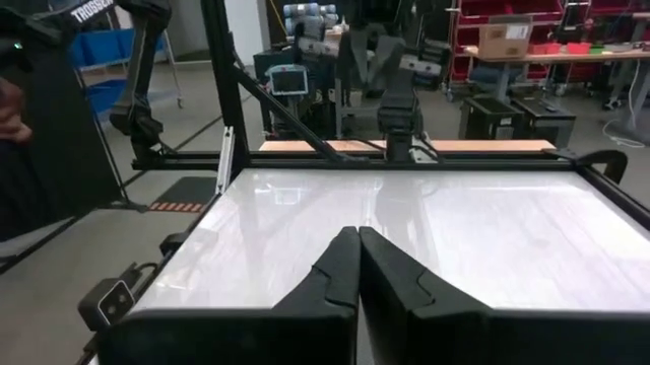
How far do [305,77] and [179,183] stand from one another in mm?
1287

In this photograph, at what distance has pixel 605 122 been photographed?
3.257 m

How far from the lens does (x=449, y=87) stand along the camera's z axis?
4.212m

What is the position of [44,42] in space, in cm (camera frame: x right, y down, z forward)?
(-47.7, -24.2, 55.4)

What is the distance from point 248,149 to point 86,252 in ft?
5.348

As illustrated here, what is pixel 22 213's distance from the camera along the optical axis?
198.7 cm

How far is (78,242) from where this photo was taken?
75.16 inches

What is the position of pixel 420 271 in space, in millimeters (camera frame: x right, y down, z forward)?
(22, 20, 75)

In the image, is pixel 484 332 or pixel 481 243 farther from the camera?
pixel 481 243

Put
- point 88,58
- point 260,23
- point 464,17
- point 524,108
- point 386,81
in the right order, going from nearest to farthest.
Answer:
point 386,81
point 524,108
point 88,58
point 464,17
point 260,23

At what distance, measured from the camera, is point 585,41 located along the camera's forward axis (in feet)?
9.227

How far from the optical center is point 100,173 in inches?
88.66

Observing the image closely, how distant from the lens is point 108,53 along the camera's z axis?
10.899 ft

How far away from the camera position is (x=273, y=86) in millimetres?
2687

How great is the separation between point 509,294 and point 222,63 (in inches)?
24.80

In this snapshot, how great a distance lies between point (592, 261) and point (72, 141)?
2.617 m

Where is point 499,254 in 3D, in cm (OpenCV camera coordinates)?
(24.6, 10.1, 46.4)

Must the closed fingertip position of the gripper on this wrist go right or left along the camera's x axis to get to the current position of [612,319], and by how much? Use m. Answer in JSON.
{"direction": "right", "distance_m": 0.021}

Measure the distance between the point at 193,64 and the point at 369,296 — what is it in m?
5.818

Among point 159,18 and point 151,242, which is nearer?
point 159,18

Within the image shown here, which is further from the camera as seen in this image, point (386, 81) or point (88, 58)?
point (88, 58)

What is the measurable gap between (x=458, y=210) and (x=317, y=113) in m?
2.762

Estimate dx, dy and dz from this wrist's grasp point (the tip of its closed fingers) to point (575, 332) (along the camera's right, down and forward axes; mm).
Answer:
(16, -3, -74)

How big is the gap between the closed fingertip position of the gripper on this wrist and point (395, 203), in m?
0.501

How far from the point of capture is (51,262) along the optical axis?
1.763 m

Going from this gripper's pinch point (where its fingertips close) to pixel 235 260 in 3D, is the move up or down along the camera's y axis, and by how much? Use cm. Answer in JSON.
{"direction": "down", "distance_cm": 9.2}

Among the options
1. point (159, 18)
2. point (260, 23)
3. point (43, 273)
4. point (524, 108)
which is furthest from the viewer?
point (260, 23)
